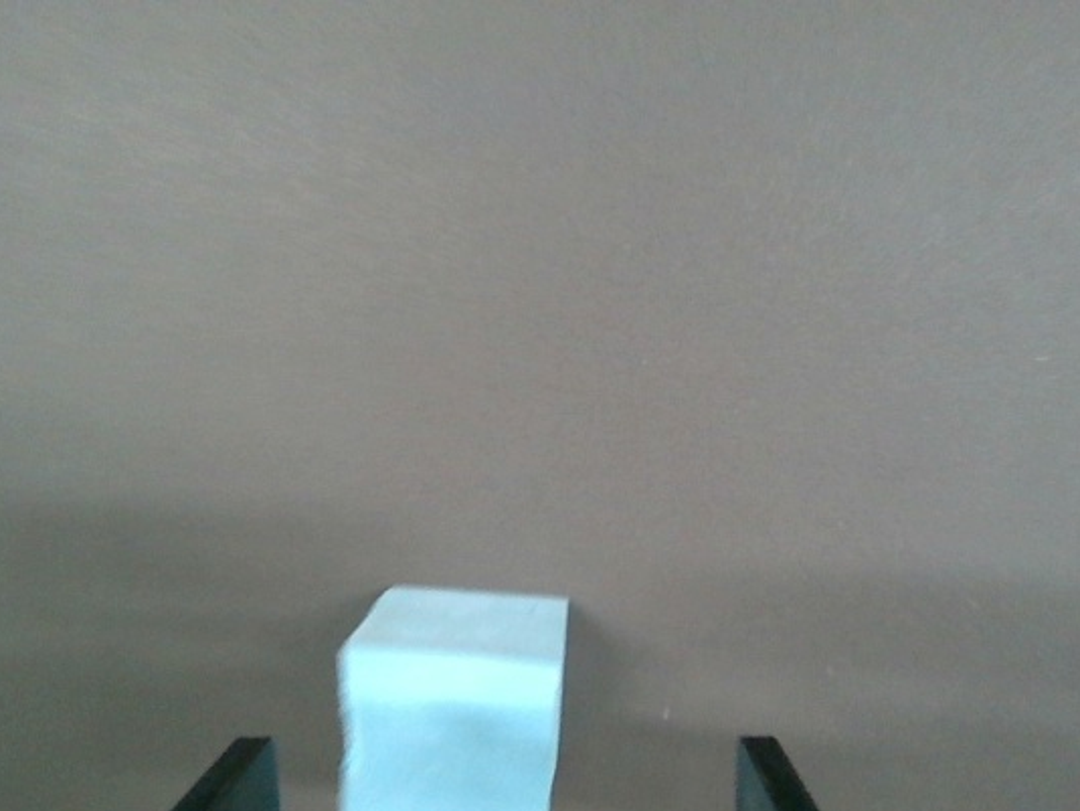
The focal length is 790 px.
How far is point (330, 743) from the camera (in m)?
0.283
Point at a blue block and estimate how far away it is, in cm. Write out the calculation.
Location: (454, 725)
Opposite edges: (340, 716), (558, 731)
Span in the image = √((558 - 340)² + (731 - 716)²) = 219 px
Real span ≈ 6.2 cm
Depth = focal length × real span / span in the image = 790 × 6.2 / 219 = 22.4 cm
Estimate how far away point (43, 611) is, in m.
0.278
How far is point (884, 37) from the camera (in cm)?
24.4
